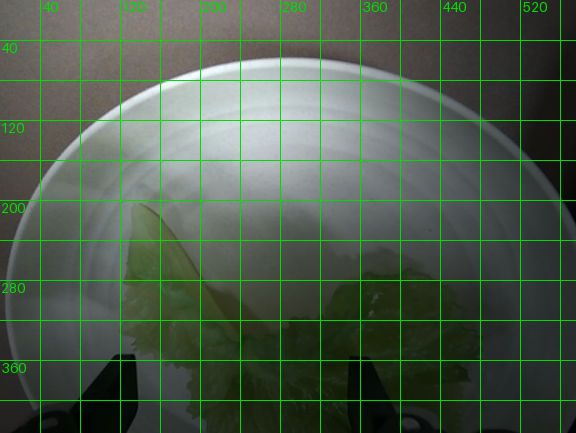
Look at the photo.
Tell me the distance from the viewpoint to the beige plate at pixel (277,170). approximately 16.8 centimeters
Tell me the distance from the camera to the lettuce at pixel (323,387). approximately 17.3 centimeters
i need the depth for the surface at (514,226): approximately 15.6 centimeters
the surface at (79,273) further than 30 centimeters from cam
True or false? false
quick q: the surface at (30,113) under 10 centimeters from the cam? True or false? false
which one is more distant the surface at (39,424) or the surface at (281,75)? the surface at (281,75)
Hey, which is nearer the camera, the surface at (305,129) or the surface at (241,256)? the surface at (305,129)
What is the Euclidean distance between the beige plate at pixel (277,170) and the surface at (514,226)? approximately 8.6 centimeters
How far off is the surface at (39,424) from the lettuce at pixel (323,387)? approximately 10.3 centimeters
